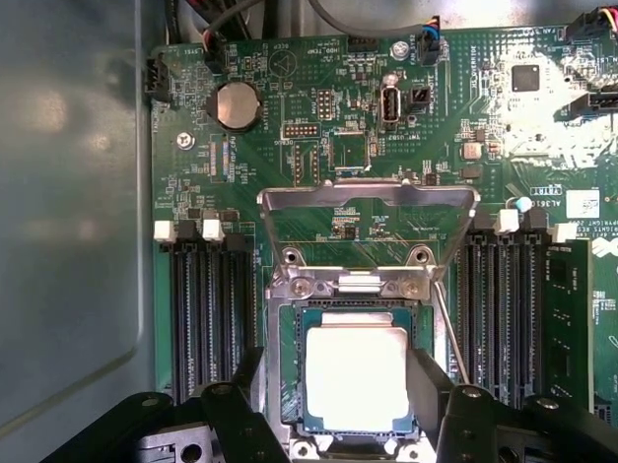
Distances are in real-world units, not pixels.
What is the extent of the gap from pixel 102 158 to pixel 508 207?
16.5 centimetres

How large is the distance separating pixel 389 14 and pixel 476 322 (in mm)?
145

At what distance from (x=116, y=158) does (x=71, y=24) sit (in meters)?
0.05

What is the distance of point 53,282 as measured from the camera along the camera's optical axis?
0.12m

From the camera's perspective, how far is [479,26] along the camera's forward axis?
17.9cm

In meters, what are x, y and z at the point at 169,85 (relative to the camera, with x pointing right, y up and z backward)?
(-0.064, 0.067, -0.176)

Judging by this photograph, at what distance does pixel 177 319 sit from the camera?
172 millimetres

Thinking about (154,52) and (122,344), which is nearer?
(122,344)

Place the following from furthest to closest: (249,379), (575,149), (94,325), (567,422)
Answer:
(575,149) → (94,325) → (249,379) → (567,422)

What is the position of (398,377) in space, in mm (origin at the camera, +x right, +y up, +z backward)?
(37, -61, -161)

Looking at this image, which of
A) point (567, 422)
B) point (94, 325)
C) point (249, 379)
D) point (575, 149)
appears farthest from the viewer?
point (575, 149)

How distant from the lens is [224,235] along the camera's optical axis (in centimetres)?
16.1

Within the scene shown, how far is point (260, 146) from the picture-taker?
6.82 inches

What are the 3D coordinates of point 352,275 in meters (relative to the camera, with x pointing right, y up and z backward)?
(0.018, -0.019, -0.164)

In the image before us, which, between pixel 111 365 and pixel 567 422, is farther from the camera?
pixel 111 365

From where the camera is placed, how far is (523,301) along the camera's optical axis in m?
0.16

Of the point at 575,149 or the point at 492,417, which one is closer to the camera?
the point at 492,417

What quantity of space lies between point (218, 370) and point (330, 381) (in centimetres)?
5.1

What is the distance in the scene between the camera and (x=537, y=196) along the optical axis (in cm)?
16.4

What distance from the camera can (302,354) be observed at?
0.549ft

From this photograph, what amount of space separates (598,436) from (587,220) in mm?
111

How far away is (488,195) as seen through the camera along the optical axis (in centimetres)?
16.5

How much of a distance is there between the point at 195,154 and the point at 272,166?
0.117 ft
